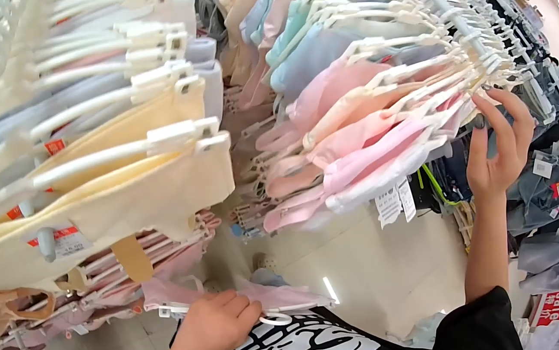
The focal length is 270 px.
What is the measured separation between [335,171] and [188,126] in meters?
0.120

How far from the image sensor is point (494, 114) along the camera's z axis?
168 mm

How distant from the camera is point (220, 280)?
1.169m

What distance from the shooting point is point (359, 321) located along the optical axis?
1499 millimetres

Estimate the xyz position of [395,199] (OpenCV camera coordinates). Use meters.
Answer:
(0.158, 0.031, 0.338)

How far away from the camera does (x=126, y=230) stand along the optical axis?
0.720 ft

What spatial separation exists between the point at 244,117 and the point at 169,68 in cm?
45.2

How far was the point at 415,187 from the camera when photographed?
1323 millimetres

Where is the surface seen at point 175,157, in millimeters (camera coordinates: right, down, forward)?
(-60, -11, 147)

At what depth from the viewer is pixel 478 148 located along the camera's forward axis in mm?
197

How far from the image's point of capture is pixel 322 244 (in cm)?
143.9

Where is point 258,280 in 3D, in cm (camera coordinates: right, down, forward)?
(-6.6, 33.6, 80.8)

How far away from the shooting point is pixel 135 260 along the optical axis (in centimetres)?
23.4

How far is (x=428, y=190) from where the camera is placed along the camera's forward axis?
49.59 inches
